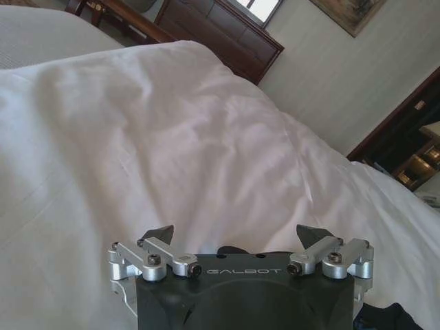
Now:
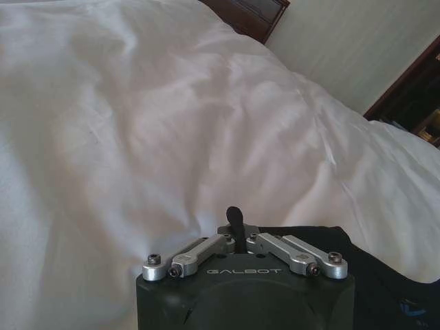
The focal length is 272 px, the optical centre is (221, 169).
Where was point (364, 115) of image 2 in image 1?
[348, 155]
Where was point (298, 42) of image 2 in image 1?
[291, 82]
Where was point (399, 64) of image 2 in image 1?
[382, 110]
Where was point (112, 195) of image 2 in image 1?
[137, 216]
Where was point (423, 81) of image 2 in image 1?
[403, 127]
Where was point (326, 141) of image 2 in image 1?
[306, 180]
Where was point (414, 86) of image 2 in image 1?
[396, 131]
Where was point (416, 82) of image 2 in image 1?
[397, 128]
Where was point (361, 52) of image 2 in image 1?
[348, 96]
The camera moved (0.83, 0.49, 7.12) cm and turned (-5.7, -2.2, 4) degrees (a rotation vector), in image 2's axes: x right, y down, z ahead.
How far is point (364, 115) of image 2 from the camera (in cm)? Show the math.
In image 1: (348, 155)
Lens distortion: small
Without the rotation = (348, 155) rotated by (5.7, 2.2, -4) degrees = (360, 118)
Parallax in x = 360 - 364 = -4 px, too small to triangulate
Depth ~ 324.6 cm
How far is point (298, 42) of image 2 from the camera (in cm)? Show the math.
In image 1: (291, 82)
Lens distortion: small
Without the rotation = (291, 82) rotated by (5.7, 2.2, -4) degrees = (298, 45)
Parallax in y = 45 - 42 = 3 px, too small to triangulate
Depth ~ 293.3 cm
